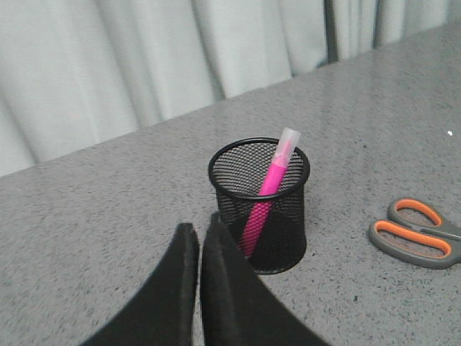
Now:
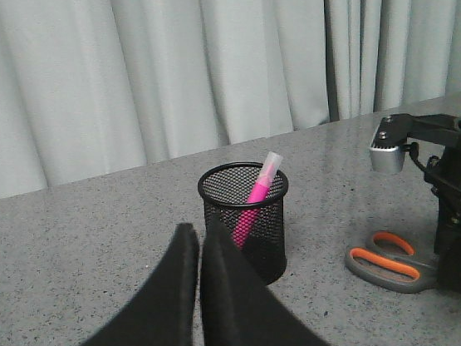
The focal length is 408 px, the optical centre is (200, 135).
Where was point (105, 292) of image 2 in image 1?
[117, 289]
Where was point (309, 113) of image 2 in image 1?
[306, 54]
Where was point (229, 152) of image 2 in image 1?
[227, 108]
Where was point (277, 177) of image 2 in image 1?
[295, 156]
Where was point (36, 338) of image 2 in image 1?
out of view
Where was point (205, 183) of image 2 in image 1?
[215, 166]
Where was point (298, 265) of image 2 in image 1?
[319, 243]
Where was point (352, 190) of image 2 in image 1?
[365, 147]
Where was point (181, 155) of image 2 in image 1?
[175, 115]
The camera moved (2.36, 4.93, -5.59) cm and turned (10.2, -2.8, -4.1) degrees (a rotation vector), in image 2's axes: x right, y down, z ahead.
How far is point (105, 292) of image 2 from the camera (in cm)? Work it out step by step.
Match in image 1: (117, 289)
Lens distortion: small
Without the rotation = (117, 289) rotated by (-10.2, 2.8, 4.1) degrees = (117, 370)
Shift in y = 370 - 292 = 78 px
Pixels from centre = 370 - 135 = 235 px
Depth = (focal length * move down - pixels from centre * move ahead) / shift = (408 * 4.93 - 235 * (-5.59)) / 78 = (2011.44 - (-1313.65)) / 78 = 3325.09 / 78 = 42.6 cm
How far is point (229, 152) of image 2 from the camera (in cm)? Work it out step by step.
Match in image 1: (227, 108)
Lens distortion: small
Without the rotation = (227, 108) rotated by (-10.2, 2.8, 4.1) degrees = (247, 184)
Shift in y = 184 - 152 = 32 px
Pixels from centre = 184 - 135 = 49 px
Depth = (focal length * move down - pixels from centre * move ahead) / shift = (408 * 4.93 - 49 * (-5.59)) / 32 = (2011.44 - (-273.91)) / 32 = 2285.35 / 32 = 71.4 cm
